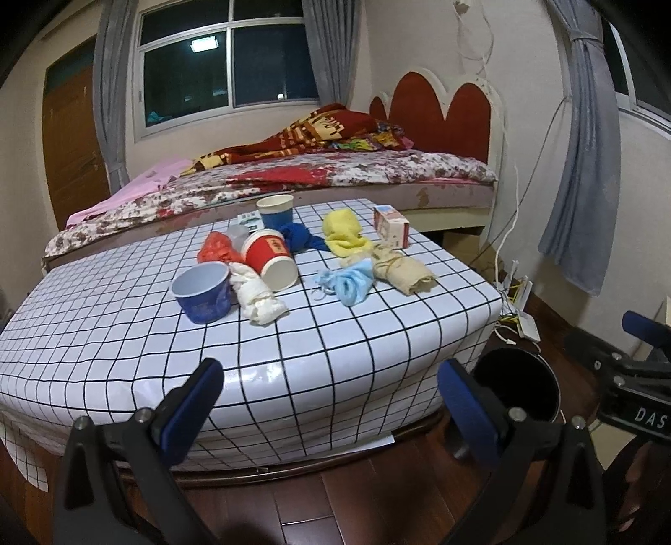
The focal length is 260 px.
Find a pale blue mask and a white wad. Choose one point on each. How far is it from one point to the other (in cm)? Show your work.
Pale blue mask: at (350, 283), depth ≈ 31.4 cm
White wad: at (258, 294), depth ≈ 29.9 cm
Offset in the image plane ≈ 11.1 cm
Depth offset = 31.4 − 29.9 = 1.5 cm
Distance = √(offset in the image plane² + depth offset²) = √(11.1² + 1.5²) = 11.2 cm
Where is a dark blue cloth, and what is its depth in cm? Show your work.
Location: (298, 239)
Edges: (301, 223), (305, 250)
Apparent span = √((305 − 301)² + (250 − 223)²) = 27 px
Actual span ≈ 4.8 cm
Depth = focal length × actual span ÷ apparent span = 260 × 4.8 ÷ 27 = 46.2 cm
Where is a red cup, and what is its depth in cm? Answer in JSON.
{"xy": [271, 260], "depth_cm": 32.4}
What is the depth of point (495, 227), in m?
1.033
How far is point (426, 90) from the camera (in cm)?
111.2
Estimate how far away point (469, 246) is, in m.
1.076
